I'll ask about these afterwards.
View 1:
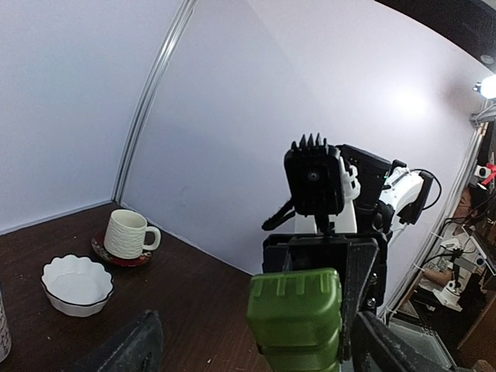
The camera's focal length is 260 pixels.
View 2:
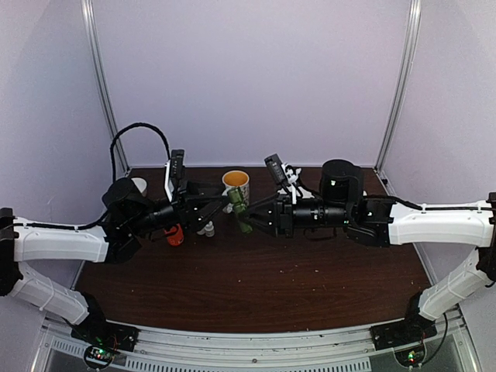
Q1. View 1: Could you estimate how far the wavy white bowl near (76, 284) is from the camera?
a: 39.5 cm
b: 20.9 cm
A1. a: 39.5 cm

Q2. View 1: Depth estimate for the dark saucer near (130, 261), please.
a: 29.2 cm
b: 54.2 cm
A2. b: 54.2 cm

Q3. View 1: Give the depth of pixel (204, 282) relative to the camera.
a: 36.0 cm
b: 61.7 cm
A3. b: 61.7 cm

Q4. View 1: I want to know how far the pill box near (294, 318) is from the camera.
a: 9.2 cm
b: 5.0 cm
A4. a: 9.2 cm

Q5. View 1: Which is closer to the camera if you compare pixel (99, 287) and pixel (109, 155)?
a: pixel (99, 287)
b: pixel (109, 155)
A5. a: pixel (99, 287)

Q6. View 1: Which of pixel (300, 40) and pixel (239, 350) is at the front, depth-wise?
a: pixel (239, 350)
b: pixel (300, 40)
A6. a: pixel (239, 350)

